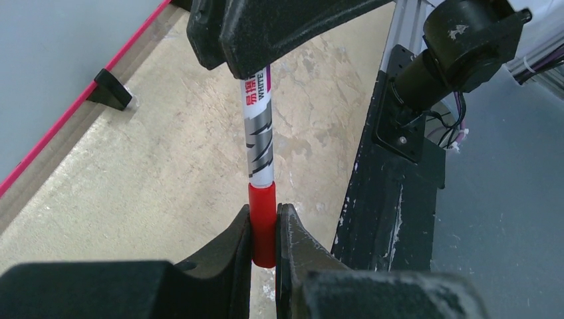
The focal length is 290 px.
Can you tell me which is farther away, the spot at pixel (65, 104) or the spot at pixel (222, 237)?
the spot at pixel (65, 104)

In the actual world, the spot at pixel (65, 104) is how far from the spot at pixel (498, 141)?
555 mm

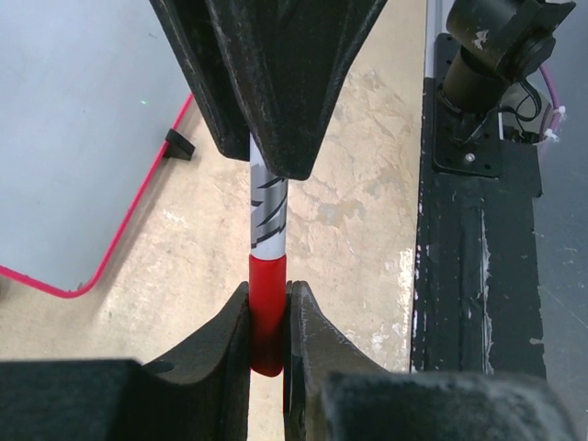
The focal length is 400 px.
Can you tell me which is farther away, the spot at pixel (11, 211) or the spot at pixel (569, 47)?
the spot at pixel (569, 47)

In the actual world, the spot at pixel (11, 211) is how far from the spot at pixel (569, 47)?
620 mm

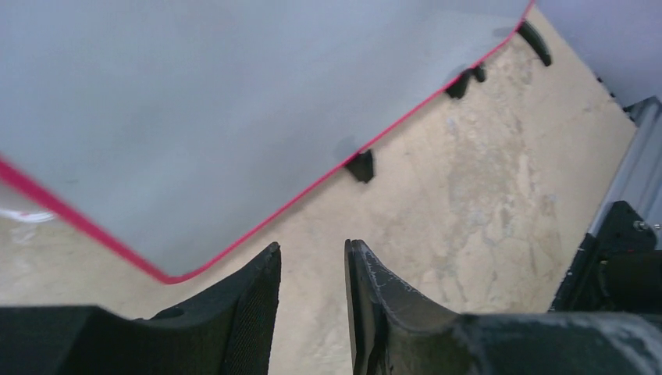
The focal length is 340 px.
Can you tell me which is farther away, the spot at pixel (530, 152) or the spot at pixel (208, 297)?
the spot at pixel (530, 152)

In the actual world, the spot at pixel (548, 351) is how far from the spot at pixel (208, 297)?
78 mm

